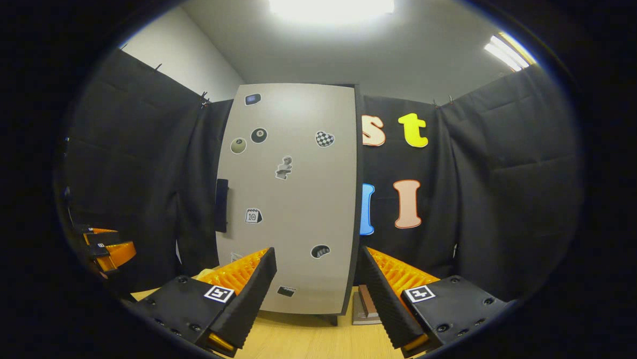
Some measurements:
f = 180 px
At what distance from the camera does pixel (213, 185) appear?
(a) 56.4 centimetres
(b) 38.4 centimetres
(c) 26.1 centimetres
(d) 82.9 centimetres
d

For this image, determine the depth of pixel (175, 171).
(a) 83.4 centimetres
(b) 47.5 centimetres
a

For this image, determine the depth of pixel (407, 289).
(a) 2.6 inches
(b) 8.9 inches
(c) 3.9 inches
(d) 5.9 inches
a

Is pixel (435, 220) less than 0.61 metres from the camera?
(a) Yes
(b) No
b

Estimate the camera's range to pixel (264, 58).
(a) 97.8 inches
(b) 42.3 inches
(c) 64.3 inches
c

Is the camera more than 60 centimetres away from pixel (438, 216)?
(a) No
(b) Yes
b

